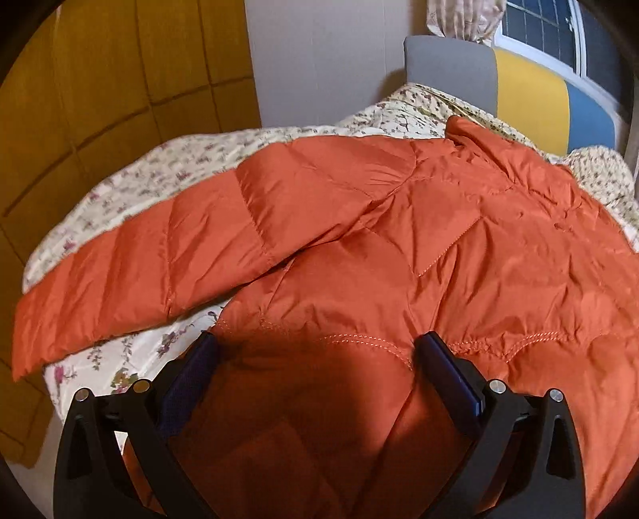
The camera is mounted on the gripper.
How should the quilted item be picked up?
Pinch a fold of fabric and lift gently.
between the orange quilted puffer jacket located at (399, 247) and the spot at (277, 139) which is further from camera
the spot at (277, 139)
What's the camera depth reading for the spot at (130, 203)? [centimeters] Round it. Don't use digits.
thirty-one centimetres
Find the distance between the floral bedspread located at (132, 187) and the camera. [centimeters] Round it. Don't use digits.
thirty-six centimetres
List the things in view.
Orange quilted item, floral fabric, grey, yellow and blue padded piece, curtain, window, brown panelled surface, black gripper jaws
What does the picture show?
A two-jawed black gripper reaches toward an orange quilted item spread over floral fabric, with a striped cushion or headboard and a window behind.
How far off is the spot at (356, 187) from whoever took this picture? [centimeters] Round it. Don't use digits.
sixteen centimetres
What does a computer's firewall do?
Filters network traffic to block unwanted connections
